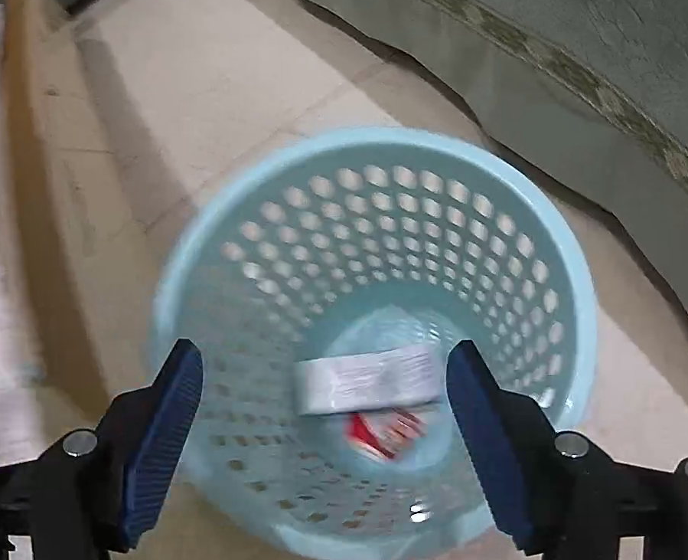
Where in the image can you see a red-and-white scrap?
(383, 433)

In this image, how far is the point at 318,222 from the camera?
37.9 cm

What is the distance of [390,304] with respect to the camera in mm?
460

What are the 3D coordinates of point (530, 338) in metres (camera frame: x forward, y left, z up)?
(0.322, -0.135, -0.044)

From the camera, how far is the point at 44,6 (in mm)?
734

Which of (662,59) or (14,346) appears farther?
(662,59)

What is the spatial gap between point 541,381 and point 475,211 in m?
0.13

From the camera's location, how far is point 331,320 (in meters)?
0.46

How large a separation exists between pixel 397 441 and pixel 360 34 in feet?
2.08

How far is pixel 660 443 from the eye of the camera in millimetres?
410

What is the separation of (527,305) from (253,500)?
22.5 centimetres

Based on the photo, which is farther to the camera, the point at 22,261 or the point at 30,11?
the point at 30,11

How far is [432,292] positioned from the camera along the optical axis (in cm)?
43.9

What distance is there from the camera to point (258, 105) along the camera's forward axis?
2.306 ft

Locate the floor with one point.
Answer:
[207,83]

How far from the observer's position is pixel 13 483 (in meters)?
0.06

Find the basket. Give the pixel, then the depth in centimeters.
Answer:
[207, 275], 32.0 centimeters

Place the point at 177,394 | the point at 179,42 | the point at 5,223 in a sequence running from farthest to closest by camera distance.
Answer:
the point at 179,42
the point at 5,223
the point at 177,394

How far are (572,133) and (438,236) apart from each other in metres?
0.19

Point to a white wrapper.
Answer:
[367, 381]

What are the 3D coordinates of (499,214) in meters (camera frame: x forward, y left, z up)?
(0.310, -0.107, 0.044)
